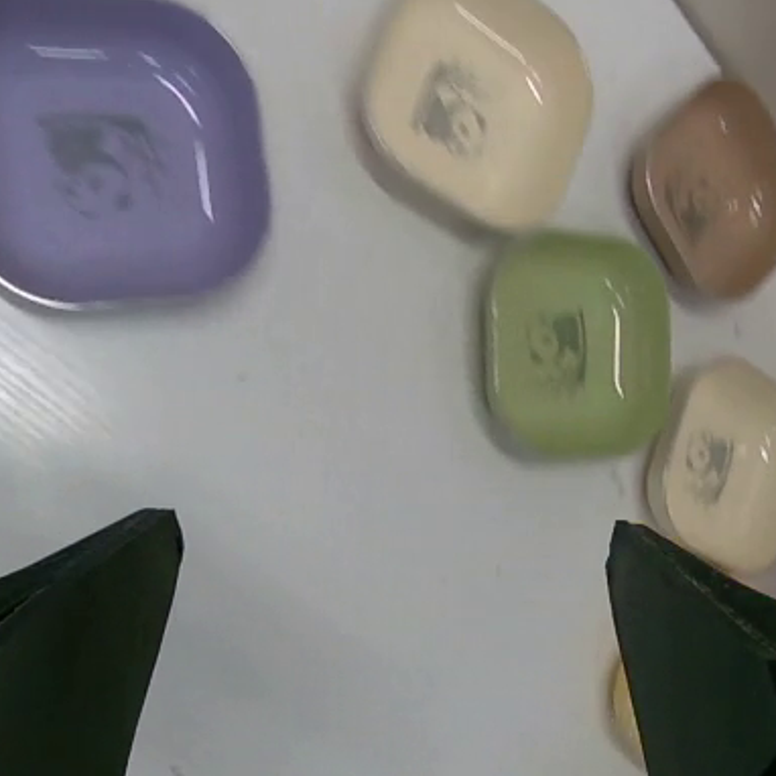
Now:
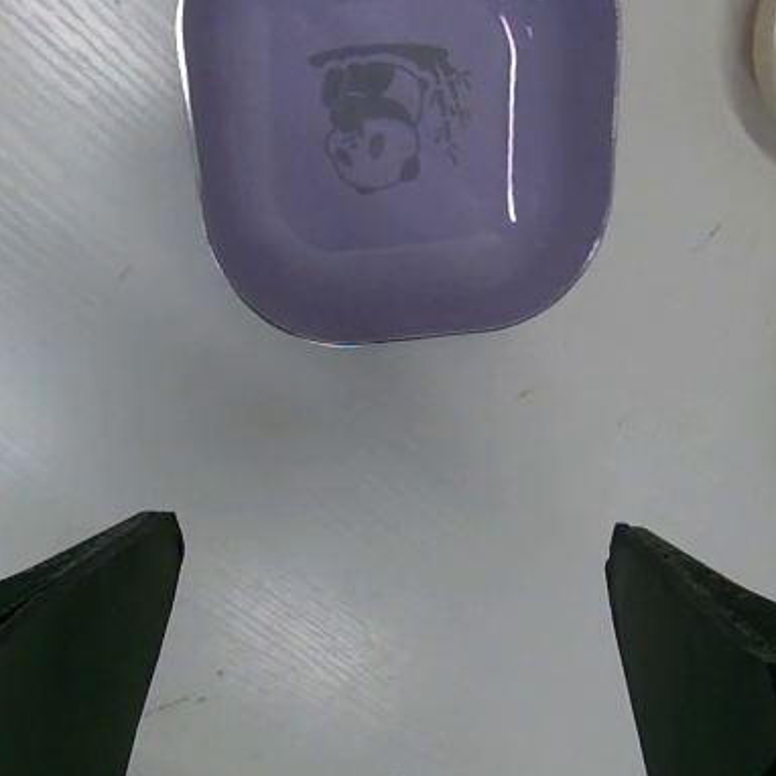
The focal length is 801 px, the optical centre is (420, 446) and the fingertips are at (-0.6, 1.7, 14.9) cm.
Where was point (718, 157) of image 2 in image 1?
[359, 200]
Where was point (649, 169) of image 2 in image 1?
[309, 204]
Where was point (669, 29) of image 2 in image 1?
[302, 112]
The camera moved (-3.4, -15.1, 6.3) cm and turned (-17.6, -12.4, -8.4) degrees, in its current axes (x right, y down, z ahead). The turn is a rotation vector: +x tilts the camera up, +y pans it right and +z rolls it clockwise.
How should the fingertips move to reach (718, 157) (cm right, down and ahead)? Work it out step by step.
Same point in image 1: (359, 200)
Lens distortion: small
With the camera's turn undone = (359, 200) rotated by (17.6, 12.4, 8.4) degrees = (602, -108)
Parallax in y = -108 − 157 = -265 px
Pixels from centre = -108 − 446 = -554 px
Depth = (focal length × move down − pixels from centre × move ahead) / parallax = (801 × (-15.1) − (-554) × 6.3) / (-265) = (-12095.1 − (-3490.2)) / (-265) = -8604.9 / (-265) = 32.5 cm
Right of the camera = (x − centre x) × depth / focal length = (718 − 420) × 32.5 / 801 = 12.1 cm
Down from the camera = (y − centre y) × depth / focal length = (157 − 446) × 32.5 / 801 = -11.7 cm
From the fingertips = (right, down, depth) − fingertips = (12.1, -11.7, 32.5) − (-0.6, 1.7, 14.9) = (12.7, -13.4, 17.6) cm
Between the fingers? no
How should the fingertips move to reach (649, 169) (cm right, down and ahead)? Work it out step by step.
Same point in image 1: (309, 204)
Lens distortion: small
With the camera's turn undone = (309, 204) rotated by (17.6, 12.4, 8.4) degrees = (543, -105)
Parallax in y = -105 − 169 = -274 px
Pixels from centre = -105 − 446 = -551 px
Depth = (focal length × move down − pixels from centre × move ahead) / parallax = (801 × (-15.1) − (-551) × 6.3) / (-274) = (-12095.1 − (-3471.3)) / (-274) = -8623.8 / (-274) = 31.5 cm
Right of the camera = (x − centre x) × depth / focal length = (649 − 420) × 31.5 / 801 = 9.0 cm
Down from the camera = (y − centre y) × depth / focal length = (169 − 446) × 31.5 / 801 = -10.9 cm
From the fingertips = (right, down, depth) − fingertips = (9.0, -10.9, 31.5) − (-0.6, 1.7, 14.9) = (9.6, -12.6, 16.6) cm
Between the fingers? no
